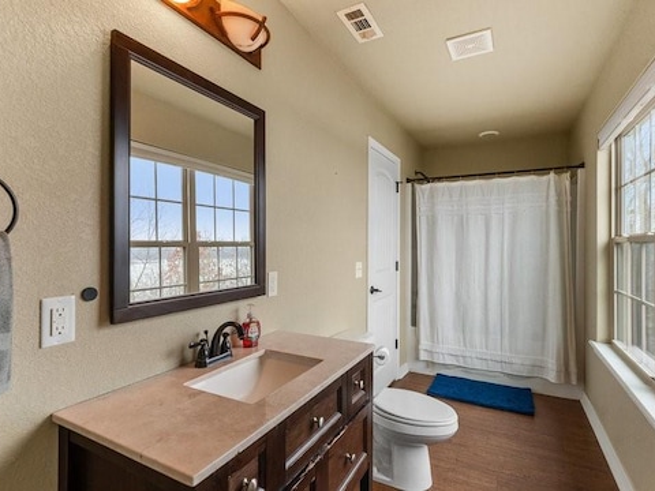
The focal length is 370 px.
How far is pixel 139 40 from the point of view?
116cm

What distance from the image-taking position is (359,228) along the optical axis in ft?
8.78

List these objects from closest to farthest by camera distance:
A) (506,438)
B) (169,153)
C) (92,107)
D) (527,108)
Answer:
1. (92,107)
2. (169,153)
3. (506,438)
4. (527,108)

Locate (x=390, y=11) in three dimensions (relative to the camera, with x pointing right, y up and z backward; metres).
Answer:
(0.32, 1.18, -1.84)

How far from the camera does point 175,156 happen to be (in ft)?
4.15

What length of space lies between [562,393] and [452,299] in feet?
3.84

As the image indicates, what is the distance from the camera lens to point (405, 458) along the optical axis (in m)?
1.94

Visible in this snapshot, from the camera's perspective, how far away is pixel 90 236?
3.40 ft

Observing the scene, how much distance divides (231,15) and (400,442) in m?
2.12

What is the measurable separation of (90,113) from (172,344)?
2.50 ft

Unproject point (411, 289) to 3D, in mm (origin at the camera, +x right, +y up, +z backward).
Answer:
(845, -447, -3694)

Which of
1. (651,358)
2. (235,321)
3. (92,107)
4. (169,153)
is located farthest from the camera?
(651,358)

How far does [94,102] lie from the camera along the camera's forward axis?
3.43ft

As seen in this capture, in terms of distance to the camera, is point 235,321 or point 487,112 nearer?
point 235,321

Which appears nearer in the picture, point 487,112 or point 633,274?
point 633,274

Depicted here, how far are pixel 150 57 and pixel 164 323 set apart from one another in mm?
869

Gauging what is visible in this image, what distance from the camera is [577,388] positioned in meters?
3.07

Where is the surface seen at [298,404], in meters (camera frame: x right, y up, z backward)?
(-0.08, -0.44, -1.02)

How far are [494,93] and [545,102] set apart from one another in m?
0.52

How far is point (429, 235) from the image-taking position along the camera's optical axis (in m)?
3.55

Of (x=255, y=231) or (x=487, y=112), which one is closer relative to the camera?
(x=255, y=231)

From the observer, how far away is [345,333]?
7.65 feet

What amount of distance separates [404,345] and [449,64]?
251 centimetres
